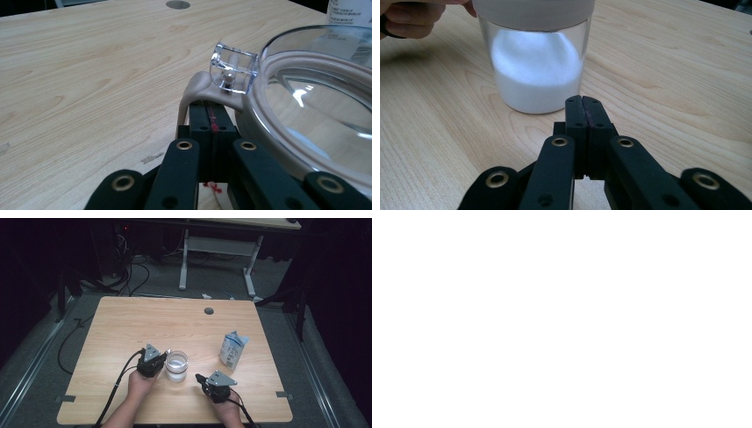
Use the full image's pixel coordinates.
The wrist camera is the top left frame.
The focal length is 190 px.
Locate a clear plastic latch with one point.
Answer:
[232,68]

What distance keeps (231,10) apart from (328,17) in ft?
0.667

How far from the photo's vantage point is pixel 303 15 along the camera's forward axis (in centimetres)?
39.1

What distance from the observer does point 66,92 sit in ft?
0.655

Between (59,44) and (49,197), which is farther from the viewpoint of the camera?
(59,44)

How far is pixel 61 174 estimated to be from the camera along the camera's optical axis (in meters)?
0.142

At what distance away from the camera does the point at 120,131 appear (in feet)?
0.562

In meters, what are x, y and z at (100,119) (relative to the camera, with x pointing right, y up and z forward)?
(-0.081, -0.013, 0.179)

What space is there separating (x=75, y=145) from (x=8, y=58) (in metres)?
0.171

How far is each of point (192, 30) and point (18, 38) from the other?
0.250m

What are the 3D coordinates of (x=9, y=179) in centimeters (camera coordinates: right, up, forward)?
(-12.8, -5.4, 13.7)

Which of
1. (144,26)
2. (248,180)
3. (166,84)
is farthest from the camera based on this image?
(144,26)

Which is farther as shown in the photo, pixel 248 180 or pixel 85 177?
pixel 85 177

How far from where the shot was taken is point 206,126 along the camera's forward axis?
0.278 feet

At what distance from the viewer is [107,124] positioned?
0.175 m

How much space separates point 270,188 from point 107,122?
159 millimetres

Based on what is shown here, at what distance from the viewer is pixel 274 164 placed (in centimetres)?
6.1

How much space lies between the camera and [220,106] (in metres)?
0.104
